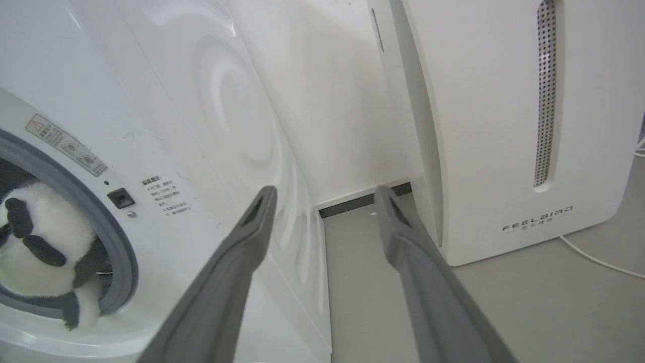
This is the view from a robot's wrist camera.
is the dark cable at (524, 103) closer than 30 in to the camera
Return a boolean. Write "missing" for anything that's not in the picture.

missing

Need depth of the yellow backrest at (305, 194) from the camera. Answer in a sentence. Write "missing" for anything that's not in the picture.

missing

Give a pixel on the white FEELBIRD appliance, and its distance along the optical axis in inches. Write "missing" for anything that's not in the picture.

(503, 126), 15.2 in

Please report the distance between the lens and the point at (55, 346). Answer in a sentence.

The picture puts the point at (55, 346) at a depth of 16.2 in.

